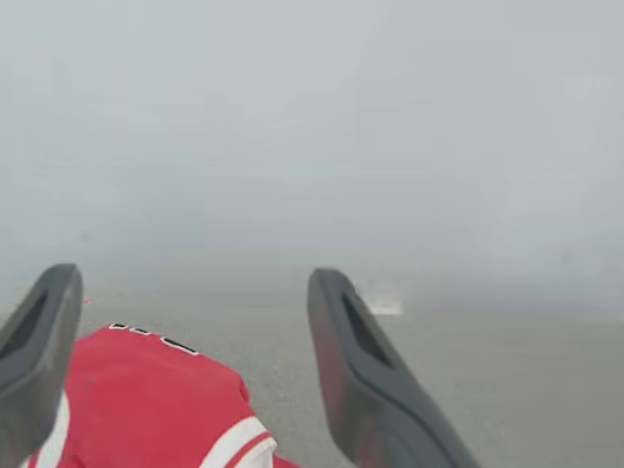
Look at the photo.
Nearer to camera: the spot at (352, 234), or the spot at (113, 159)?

The spot at (113, 159)

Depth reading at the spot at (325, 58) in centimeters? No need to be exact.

59 cm

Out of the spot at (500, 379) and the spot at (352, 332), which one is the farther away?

The spot at (500, 379)

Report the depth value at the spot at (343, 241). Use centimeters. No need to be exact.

73 cm

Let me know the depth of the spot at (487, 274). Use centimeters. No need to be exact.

83 cm

